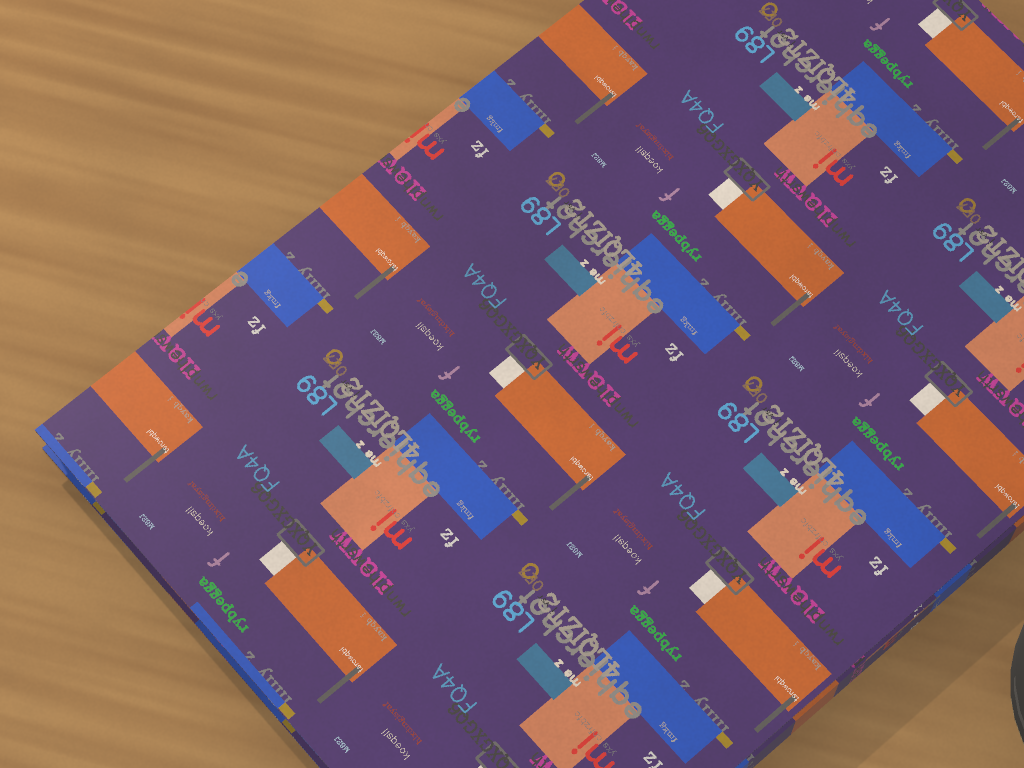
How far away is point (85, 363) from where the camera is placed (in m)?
0.731

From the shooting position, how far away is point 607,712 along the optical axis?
688 millimetres

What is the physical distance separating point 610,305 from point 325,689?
11.3 centimetres

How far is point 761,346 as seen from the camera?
71.9 centimetres

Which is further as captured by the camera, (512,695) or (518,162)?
(518,162)

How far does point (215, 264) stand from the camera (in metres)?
0.740

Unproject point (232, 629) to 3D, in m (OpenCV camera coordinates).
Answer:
(-0.063, 0.055, 0.694)

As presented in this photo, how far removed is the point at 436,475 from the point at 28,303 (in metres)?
0.110

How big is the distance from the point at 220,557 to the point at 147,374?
0.048 meters

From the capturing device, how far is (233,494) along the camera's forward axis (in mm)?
705

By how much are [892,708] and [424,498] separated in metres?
0.117

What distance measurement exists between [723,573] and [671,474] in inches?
1.03

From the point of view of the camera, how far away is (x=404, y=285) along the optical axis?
0.724 m

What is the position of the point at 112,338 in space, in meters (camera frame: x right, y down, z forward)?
(-0.095, -0.011, 0.733)

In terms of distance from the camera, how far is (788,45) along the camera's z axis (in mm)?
747

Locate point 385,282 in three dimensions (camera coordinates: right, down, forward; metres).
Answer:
(-0.030, -0.024, 0.724)

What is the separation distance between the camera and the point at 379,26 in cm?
76.3

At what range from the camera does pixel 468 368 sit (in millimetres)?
716

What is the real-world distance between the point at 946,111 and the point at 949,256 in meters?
0.038
